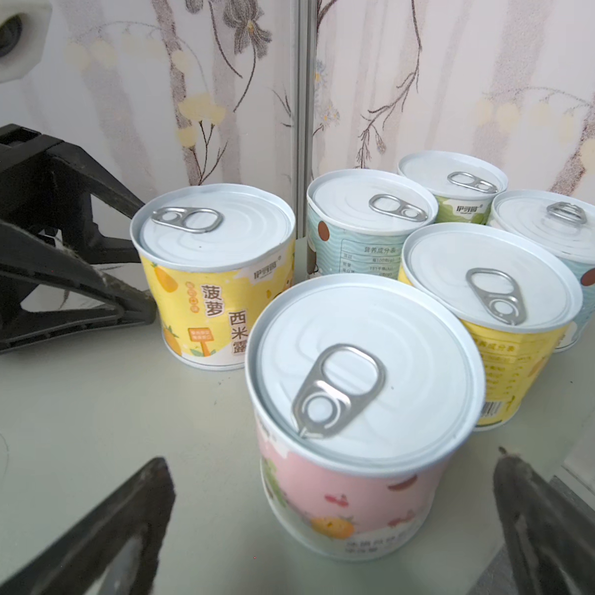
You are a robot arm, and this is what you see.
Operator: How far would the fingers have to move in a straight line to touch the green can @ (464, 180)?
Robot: Something like 202 millimetres.
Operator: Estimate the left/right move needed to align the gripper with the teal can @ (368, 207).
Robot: Just about 22 millimetres right.
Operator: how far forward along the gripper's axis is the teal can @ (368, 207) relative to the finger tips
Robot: 128 millimetres along the approach axis.
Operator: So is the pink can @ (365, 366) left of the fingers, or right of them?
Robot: Right for the pink can @ (365, 366).
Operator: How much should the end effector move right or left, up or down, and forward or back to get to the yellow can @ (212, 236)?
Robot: Travel 55 millimetres left, 35 millimetres up and 91 millimetres forward.
